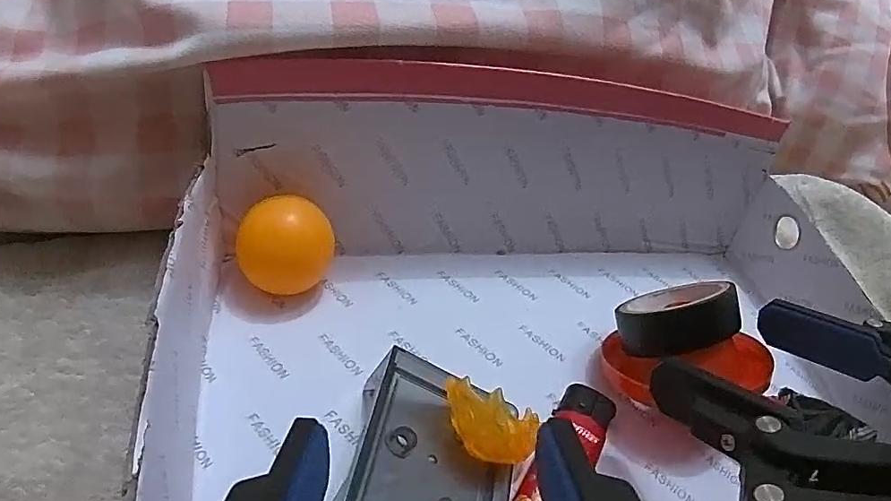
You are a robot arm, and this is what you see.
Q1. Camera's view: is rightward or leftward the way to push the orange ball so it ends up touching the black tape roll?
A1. rightward

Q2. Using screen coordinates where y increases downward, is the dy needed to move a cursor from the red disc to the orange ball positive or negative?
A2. negative

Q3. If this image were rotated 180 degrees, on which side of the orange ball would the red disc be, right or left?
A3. left

